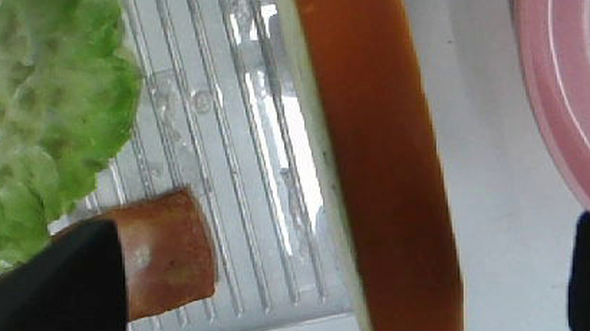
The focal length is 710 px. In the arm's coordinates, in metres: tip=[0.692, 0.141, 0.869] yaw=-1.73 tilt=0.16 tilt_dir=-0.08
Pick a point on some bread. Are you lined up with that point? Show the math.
Bread: at (345, 29)
Spot straight below the gripper: (344, 260)
Error right in the picture ≈ -0.001 m
Error up in the picture ≈ 0.039 m
Picture right, in the arm's axes = (cos(yaw), sin(yaw)) = (cos(-1.73), sin(-1.73)) = (-0.159, -0.987)
Picture up, in the arm's axes = (-sin(yaw), cos(yaw)) = (0.987, -0.159)
Move = error right · picture right + error up · picture up = -0.001 · (-0.159, -0.987) + 0.039 · (0.987, -0.159) = (0.039, -0.005) m
New position = tip + move = (0.692, 0.141) + (0.039, -0.005) = (0.731, 0.136) m
Distance to move = √(0.039² + (-0.005)²) = 0.039 m
Lined up (within 0.02 m)? 0.039 ≥ 0.02, so no
